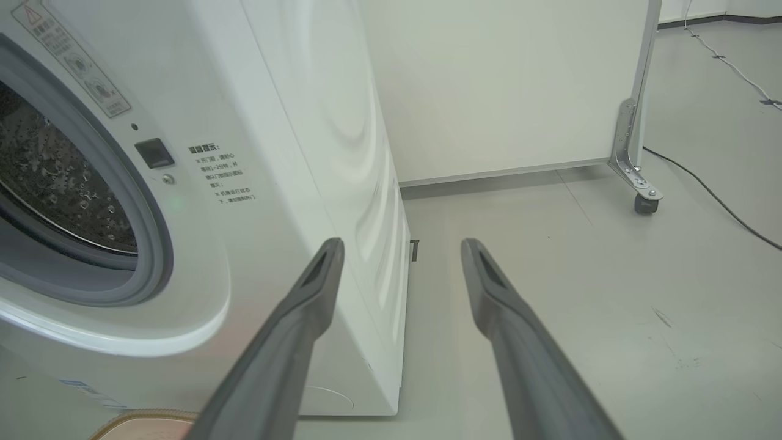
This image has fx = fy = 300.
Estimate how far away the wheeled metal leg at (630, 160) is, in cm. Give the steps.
Real size ≈ 25.7 cm
Edge pixels: (618, 118), (645, 213)
Apparent size = √((645 - 618)² + (213 - 118)²) = 99 px
Distance from the camera = focal length × real size / apparent size = 300 × 25.7 / 99 = 77.9 cm
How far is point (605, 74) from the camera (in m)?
0.705
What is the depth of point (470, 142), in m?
0.839
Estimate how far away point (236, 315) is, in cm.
32.3
